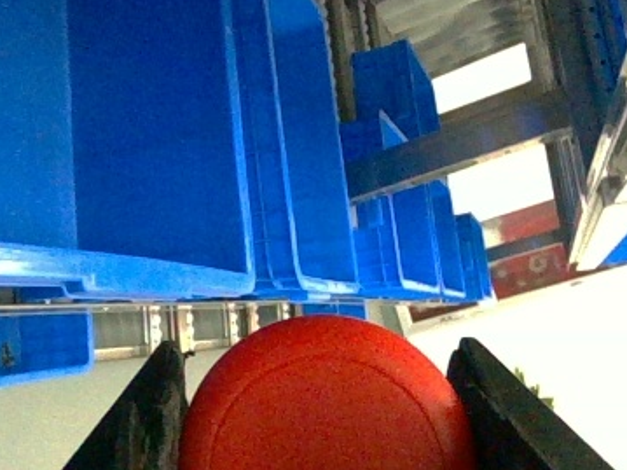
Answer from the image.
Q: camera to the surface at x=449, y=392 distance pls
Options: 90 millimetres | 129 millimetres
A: 90 millimetres
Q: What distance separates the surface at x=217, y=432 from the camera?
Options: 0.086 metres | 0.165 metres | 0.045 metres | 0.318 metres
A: 0.086 metres
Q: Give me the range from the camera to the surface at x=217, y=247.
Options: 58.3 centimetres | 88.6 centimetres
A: 58.3 centimetres
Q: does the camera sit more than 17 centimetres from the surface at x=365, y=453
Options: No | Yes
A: No
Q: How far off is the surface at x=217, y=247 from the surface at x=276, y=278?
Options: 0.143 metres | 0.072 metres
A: 0.143 metres
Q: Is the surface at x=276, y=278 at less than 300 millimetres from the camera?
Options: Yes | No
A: No
